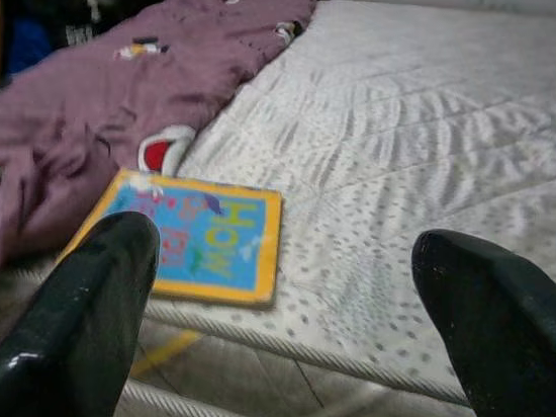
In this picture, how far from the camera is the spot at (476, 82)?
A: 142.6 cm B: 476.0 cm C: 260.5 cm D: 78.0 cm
D
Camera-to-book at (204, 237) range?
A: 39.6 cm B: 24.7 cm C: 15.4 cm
A
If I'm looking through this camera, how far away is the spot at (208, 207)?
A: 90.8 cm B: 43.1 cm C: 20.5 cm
B
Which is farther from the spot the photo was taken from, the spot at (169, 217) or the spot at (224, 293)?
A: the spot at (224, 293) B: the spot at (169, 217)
B
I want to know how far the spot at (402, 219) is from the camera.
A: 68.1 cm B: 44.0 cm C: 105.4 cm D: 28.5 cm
B
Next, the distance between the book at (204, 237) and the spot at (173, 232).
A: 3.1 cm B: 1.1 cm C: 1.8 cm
A
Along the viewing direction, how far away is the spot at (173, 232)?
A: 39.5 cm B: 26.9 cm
A
